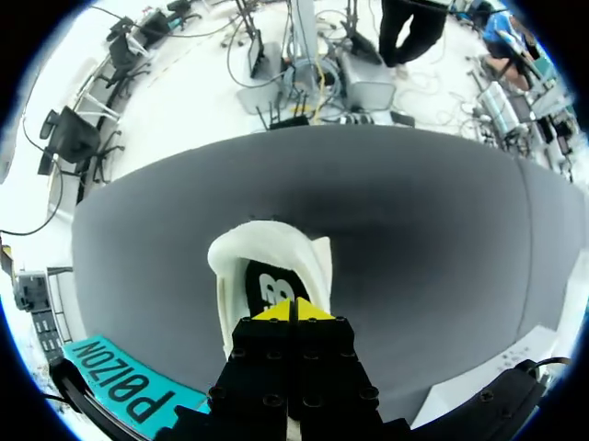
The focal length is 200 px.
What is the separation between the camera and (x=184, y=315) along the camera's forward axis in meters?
0.22

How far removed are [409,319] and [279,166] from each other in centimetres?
23.3

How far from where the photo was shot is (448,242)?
0.18 meters

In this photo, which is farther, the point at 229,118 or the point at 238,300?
the point at 229,118

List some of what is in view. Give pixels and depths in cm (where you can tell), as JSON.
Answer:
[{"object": "black insole", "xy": [267, 279], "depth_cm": 15.4}, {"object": "teal shoebox", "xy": [120, 397]}]

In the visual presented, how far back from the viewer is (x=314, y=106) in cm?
86.3

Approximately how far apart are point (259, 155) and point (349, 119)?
77.3cm

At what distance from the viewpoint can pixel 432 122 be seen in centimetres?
90.3

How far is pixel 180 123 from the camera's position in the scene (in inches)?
46.34

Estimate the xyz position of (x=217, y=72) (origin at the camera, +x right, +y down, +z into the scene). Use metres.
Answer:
(-0.679, -1.333, 1.182)

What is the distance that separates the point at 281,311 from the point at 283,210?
5.00 inches

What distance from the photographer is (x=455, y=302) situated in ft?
0.56

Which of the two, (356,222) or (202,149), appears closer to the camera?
(356,222)

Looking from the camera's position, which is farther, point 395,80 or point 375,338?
point 395,80

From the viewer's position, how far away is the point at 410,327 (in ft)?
0.58

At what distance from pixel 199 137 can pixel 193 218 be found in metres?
1.21

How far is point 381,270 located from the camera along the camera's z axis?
0.619 ft

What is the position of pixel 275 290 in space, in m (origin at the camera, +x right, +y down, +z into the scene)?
(-0.017, 0.053, 0.153)
